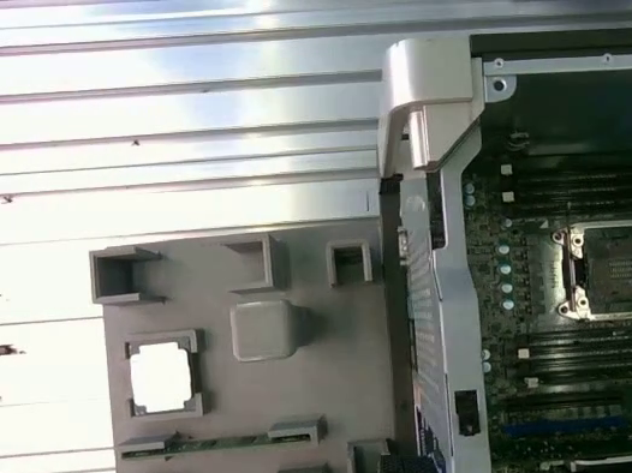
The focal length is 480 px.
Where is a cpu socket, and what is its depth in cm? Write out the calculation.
Pixel: (625, 270)
Opposite edges: (621, 221), (627, 317)
Size in the image = √((627 - 621)² + (317 - 221)²) = 96 px
Physical size ≈ 7.3 cm
Depth = focal length × physical size / size in the image = 480 × 7.3 / 96 = 36.5 cm
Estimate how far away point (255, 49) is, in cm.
38.4
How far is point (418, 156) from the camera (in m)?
0.219
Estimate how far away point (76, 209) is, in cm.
37.5
